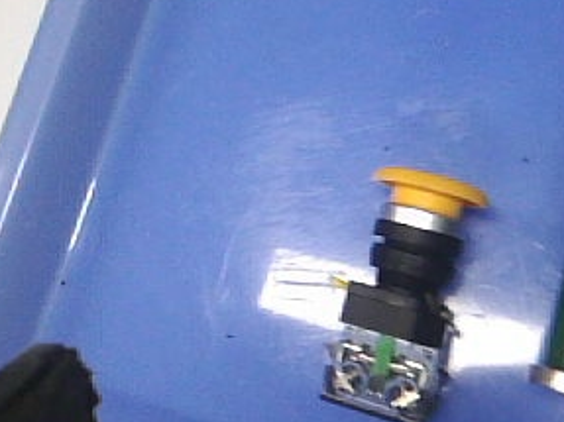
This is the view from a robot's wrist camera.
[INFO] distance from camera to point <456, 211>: 29.6 centimeters
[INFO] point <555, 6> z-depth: 32.3 centimeters
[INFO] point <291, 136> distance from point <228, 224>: 3.8 centimeters
